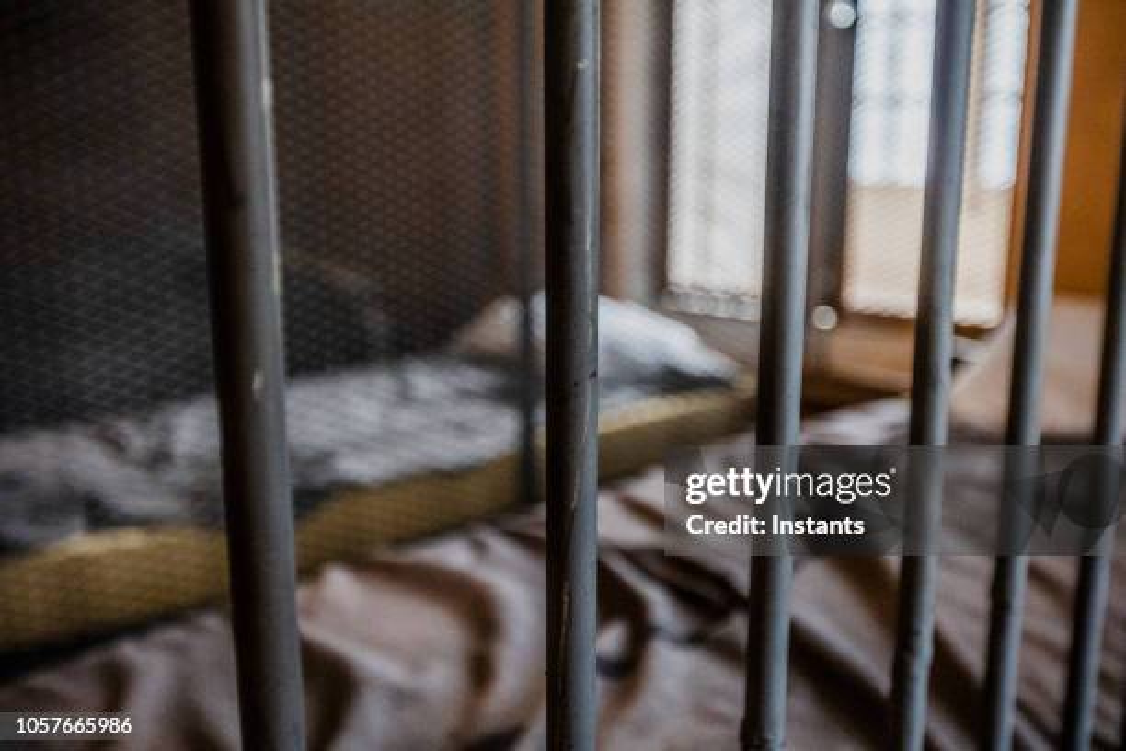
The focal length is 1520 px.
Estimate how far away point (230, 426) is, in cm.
130.0
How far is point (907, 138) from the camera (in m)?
3.637
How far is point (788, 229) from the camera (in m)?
1.361
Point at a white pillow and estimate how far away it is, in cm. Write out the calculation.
Pixel: (617, 345)
Endpoints: (466, 326), (735, 363)
Apparent size = sqrt((735 - 466)^2 + (363 - 326)^2) = 272 px
Real size ≈ 56.0 cm
Distance = focal length * real size / apparent size = 1520 * 56.0 / 272 = 312.9 cm
